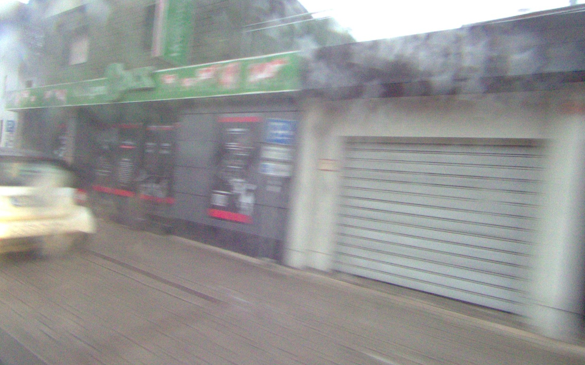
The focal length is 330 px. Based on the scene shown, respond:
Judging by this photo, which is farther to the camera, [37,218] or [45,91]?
[45,91]

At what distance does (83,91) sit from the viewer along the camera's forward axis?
9.07 metres

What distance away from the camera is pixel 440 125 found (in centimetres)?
510

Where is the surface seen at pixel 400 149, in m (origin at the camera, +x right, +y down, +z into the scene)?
(1.82, -0.54, 5.63)

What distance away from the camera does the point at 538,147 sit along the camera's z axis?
470 centimetres

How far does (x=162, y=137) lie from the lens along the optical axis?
8.92 m

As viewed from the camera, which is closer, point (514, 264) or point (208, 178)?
point (514, 264)

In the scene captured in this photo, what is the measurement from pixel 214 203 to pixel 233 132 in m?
1.47

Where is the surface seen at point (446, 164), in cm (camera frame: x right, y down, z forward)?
(243, -26, 529)

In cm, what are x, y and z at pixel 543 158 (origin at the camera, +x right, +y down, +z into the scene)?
(340, -31, 456)

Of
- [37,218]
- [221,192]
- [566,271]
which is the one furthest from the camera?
[221,192]

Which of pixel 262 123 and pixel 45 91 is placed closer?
pixel 262 123

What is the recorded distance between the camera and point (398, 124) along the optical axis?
5.41 meters

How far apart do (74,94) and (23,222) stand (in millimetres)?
6220

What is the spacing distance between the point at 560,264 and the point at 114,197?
10.3 metres

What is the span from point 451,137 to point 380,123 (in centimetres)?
109

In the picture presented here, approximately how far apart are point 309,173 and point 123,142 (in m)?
6.59

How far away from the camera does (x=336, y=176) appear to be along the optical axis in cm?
590

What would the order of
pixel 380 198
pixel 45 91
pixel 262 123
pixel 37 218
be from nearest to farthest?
pixel 37 218, pixel 380 198, pixel 262 123, pixel 45 91

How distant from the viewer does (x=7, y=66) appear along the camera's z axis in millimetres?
21289

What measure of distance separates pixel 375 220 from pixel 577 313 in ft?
11.6

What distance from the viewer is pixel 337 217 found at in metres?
6.01

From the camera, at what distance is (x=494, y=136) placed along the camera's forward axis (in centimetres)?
474
